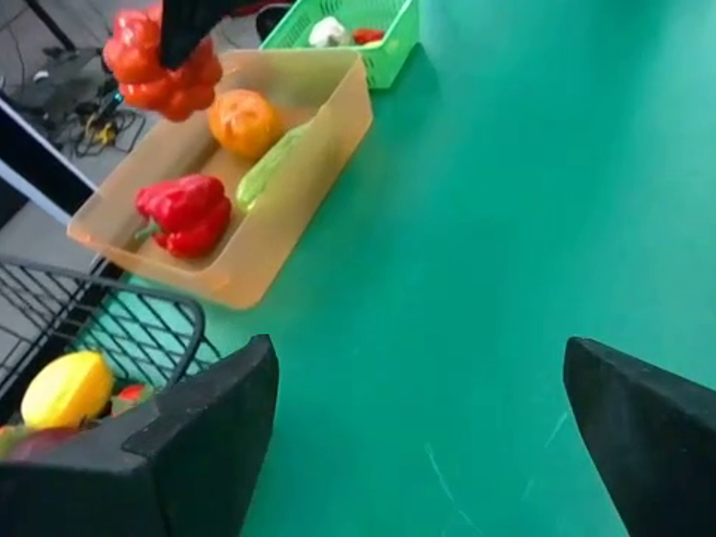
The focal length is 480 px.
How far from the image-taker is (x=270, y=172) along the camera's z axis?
40.9 centimetres

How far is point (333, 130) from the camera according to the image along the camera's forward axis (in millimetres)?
420

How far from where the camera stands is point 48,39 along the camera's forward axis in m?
3.146

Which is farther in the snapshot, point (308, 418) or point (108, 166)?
point (108, 166)

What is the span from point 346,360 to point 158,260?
230mm

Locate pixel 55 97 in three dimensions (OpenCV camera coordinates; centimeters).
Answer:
(-174.8, -98.9, 286.4)

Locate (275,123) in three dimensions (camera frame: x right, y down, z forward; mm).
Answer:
(-80, -141, 472)

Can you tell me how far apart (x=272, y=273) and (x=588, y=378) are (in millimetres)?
325

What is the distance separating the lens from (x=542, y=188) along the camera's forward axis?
14.24 inches

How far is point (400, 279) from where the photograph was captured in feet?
1.181

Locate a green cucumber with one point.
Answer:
(272,164)

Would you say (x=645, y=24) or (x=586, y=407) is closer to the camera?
(x=586, y=407)

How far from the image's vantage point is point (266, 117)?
0.464 m

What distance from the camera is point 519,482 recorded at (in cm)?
25.7

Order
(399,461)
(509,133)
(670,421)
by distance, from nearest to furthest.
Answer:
(670,421) < (399,461) < (509,133)

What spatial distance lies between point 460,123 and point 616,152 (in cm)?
13.6

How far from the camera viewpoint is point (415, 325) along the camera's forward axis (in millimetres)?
333

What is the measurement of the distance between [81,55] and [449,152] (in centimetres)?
327.7
